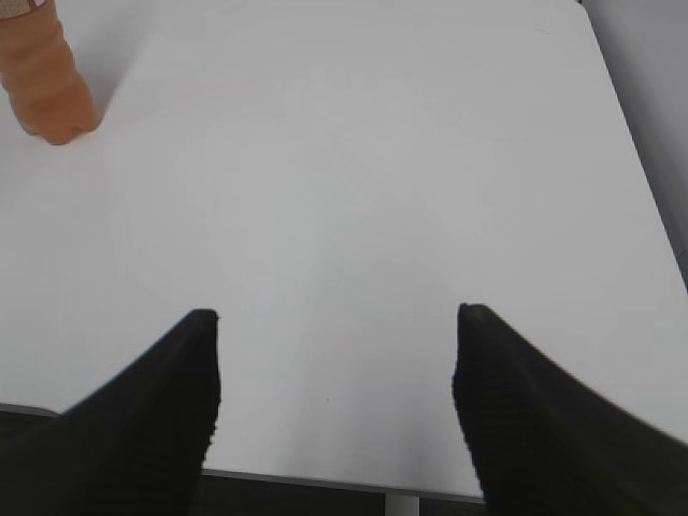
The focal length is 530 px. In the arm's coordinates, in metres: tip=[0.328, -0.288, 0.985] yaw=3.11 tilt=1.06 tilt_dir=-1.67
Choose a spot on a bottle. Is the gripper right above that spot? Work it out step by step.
Bottle: pixel (51, 99)
Spot straight below the gripper: (295, 512)
Offset right in the picture ≈ -0.200 m
Offset up in the picture ≈ 0.286 m
Picture right, in the arm's axes = (cos(yaw), sin(yaw)) = (cos(3.11), sin(3.11)) = (-1.000, 0.032)
Picture up, in the arm's axes = (-sin(yaw), cos(yaw)) = (-0.032, -1.000)
Move = offset right * picture right + offset up * picture up = -0.200 * (-1.000, 0.032) + 0.286 * (-0.032, -1.000) = (0.191, -0.292) m
Target = tip + move = (0.328, -0.288) + (0.191, -0.292) = (0.519, -0.580) m
Length of the move = sqrt(0.191^2 + (-0.292)^2) = 0.349 m
Lined up (within 0.02 m)? 0.349 >= 0.02, so no
